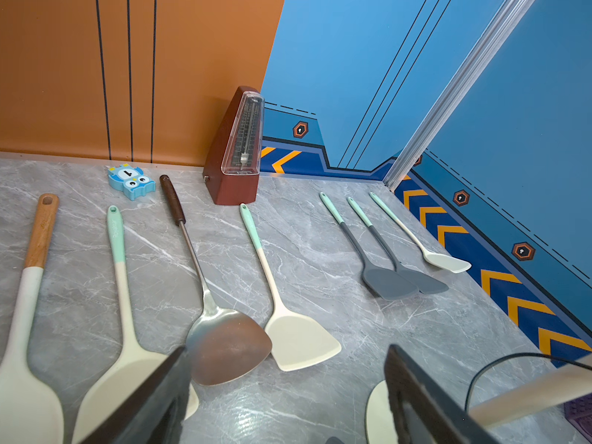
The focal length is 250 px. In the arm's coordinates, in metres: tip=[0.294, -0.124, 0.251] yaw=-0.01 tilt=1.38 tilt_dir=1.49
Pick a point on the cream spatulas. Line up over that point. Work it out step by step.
Cream spatulas: at (11, 400)
Going straight down, the gripper lands: below the picture
Offset right in the picture ~ -0.170 m
Offset up in the picture ~ 0.033 m
Picture right, in the arm's axes = (cos(yaw), sin(yaw)) = (cos(-0.01), sin(-0.01)) = (1.000, -0.010)
Picture up, in the arm's axes = (-sin(yaw), cos(yaw)) = (0.010, 1.000)
Move = offset right * picture right + offset up * picture up = -0.170 * (1.000, -0.010) + 0.033 * (0.010, 1.000) = (-0.170, 0.035) m
Goal = tip + move = (0.294, -0.124) + (-0.170, 0.035) = (0.124, -0.089) m
Distance to move = sqrt((-0.170)**2 + 0.035**2) = 0.174 m
Already lined up (within 0.02 m)? 0.174 >= 0.02, so no
